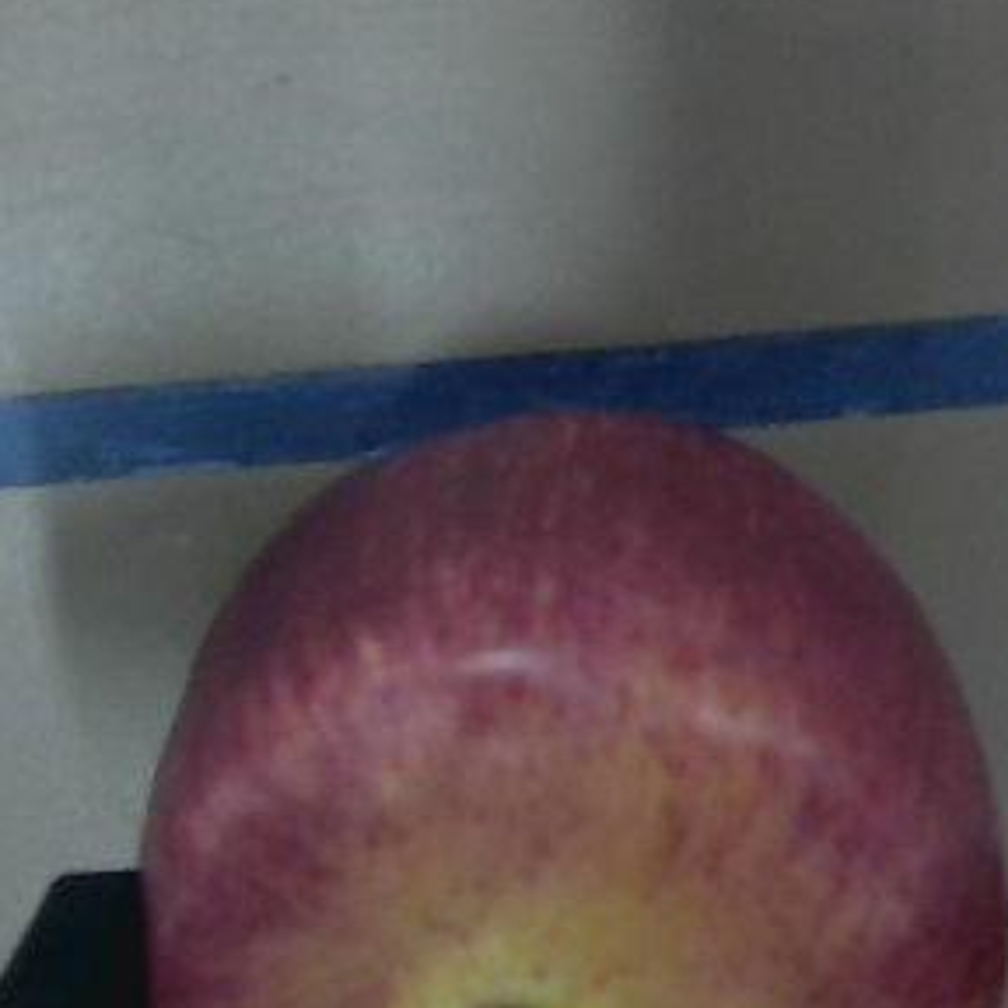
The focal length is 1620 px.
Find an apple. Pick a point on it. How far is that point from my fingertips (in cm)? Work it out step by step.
Where the fingertips would meet: at (628, 900), depth ≈ 16.0 cm
Apple: at (575, 834), depth ≈ 11.6 cm
Ahead = object depth - fingertip depth = 11.6 - 16.0 = -4.4 cm
Right of the fingertips ≈ -0.7 cm
Down from the fingertips ≈ -2.0 cm
Total distance = √(ahead² + right² + down²) = √((-4.4)² + (-0.7)² + (-2.0)²) = 4.9 cm
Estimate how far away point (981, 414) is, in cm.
16.9
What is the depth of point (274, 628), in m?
0.130
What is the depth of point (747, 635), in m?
0.123
